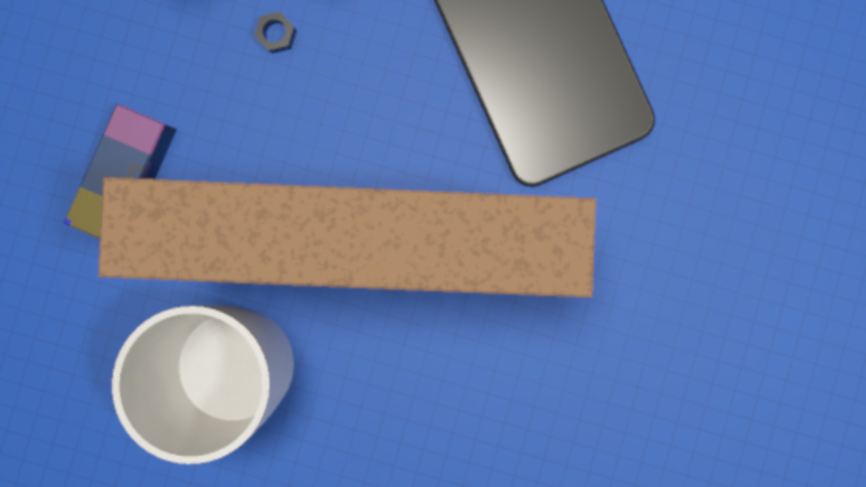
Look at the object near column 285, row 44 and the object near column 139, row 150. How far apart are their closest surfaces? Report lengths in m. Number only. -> 0.06
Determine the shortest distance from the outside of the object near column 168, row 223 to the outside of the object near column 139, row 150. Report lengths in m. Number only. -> 0.03
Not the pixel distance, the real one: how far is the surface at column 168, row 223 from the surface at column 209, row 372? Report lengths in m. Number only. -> 0.14
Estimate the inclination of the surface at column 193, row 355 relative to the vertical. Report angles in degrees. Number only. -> 90
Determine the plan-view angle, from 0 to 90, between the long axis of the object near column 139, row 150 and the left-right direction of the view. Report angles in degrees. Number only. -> 67
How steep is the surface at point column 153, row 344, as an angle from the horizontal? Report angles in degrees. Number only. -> 87
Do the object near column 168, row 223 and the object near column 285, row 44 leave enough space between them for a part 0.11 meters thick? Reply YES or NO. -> NO
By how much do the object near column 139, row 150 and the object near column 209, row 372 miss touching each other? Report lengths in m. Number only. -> 0.05
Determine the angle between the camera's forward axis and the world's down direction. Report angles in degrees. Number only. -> 3
